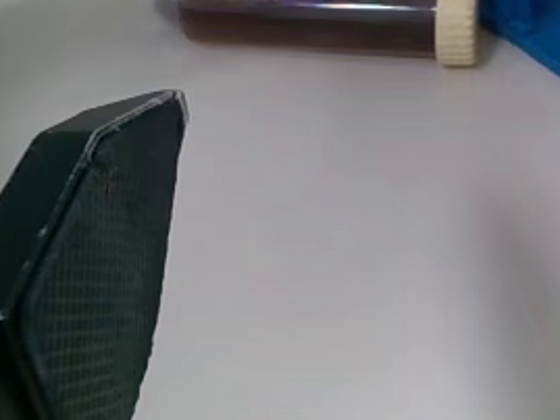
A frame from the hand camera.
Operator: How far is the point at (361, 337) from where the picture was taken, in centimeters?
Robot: 21.4
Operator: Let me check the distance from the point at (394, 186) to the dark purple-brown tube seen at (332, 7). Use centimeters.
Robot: 6.8
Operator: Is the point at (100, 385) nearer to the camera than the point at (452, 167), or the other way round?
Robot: point at (100, 385)
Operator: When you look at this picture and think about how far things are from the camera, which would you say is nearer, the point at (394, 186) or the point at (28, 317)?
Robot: point at (28, 317)
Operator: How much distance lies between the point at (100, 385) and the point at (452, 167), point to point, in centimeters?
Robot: 18.0
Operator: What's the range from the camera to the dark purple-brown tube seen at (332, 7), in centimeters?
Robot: 26.8
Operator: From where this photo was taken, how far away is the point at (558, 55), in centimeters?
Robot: 25.4
